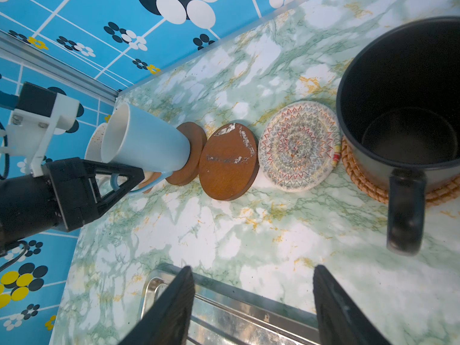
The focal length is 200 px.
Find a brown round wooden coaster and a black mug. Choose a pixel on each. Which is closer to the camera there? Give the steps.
Brown round wooden coaster: at (229, 156), depth ≈ 29.1 cm
Black mug: at (431, 95), depth ≈ 15.7 cm
Comparison: 15.7 < 29.1
Closer: black mug
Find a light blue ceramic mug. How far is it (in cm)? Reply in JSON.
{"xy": [143, 143], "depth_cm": 27.0}
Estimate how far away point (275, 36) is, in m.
0.317
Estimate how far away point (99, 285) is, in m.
0.421
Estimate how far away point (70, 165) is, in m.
0.204
